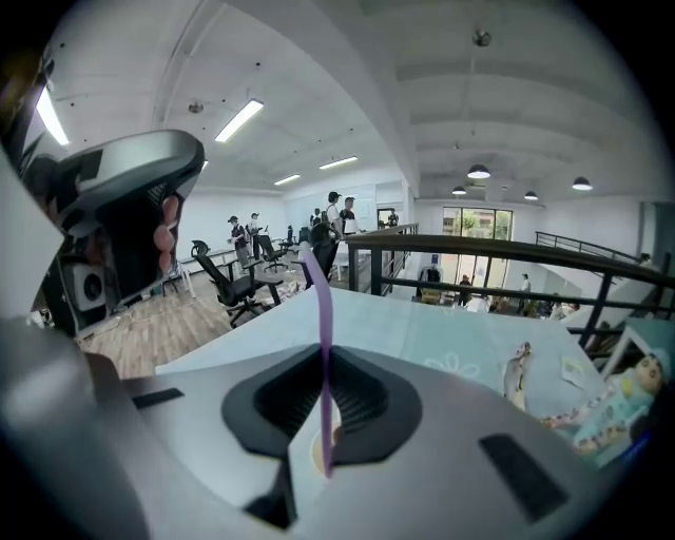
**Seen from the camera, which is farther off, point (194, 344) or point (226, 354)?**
Point (194, 344)

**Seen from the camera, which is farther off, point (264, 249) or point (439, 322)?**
Point (264, 249)

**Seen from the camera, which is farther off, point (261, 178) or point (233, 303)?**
Point (261, 178)

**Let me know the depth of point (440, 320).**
51 centimeters

